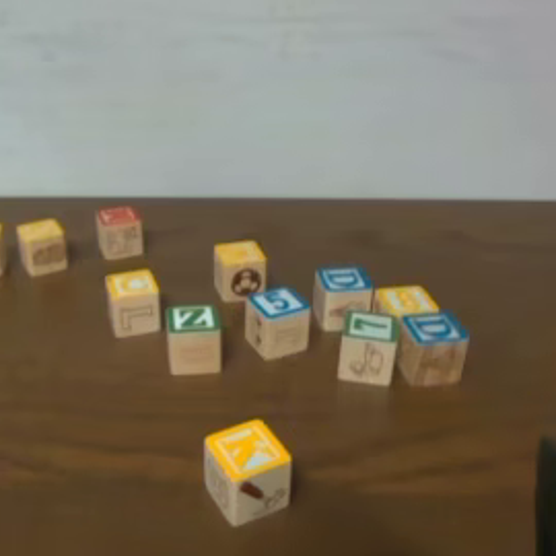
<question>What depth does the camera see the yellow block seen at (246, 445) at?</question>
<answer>302 mm</answer>
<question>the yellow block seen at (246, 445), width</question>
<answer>29 mm</answer>
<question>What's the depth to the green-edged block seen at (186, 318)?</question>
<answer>393 mm</answer>
